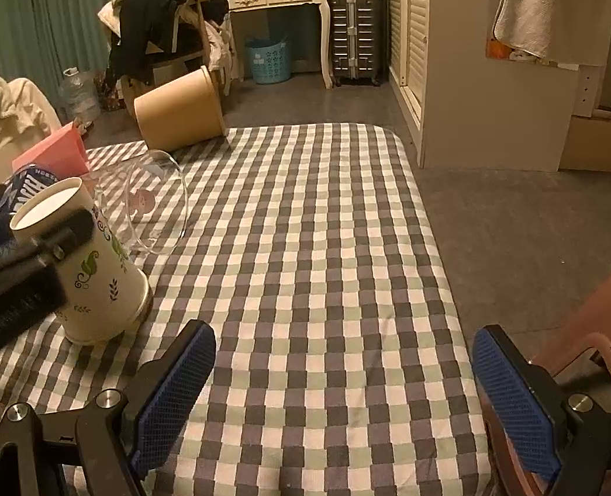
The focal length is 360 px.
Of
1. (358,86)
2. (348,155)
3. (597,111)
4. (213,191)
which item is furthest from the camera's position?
(358,86)

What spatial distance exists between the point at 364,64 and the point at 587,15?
1.46 meters

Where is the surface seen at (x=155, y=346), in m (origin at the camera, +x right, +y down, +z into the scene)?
(-0.087, 0.056, 0.190)

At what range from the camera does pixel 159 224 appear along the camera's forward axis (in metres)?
0.28

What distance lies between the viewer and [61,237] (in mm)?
136

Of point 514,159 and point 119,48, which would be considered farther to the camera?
point 119,48

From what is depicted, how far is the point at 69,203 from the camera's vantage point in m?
0.15

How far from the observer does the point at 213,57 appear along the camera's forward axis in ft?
5.44

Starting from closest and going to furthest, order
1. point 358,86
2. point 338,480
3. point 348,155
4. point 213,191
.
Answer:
point 338,480 → point 213,191 → point 348,155 → point 358,86

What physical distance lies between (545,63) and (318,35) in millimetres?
1663

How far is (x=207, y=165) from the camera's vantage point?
1.154 feet

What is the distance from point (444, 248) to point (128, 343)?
0.91m

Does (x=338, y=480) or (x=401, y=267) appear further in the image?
(x=401, y=267)

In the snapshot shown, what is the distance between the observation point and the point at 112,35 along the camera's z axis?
1.42 meters

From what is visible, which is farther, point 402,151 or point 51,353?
point 402,151

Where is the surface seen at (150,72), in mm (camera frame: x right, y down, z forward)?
(-809, -864, 1556)

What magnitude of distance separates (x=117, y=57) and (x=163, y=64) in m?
0.26

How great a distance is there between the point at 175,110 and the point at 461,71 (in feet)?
3.36

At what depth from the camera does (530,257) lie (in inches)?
34.87

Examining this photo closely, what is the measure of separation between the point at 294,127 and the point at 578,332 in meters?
0.41

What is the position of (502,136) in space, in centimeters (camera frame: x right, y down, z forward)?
(71.5, -40.4, 113.5)

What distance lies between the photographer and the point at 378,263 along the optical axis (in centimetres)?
22.3

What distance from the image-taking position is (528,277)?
2.731ft
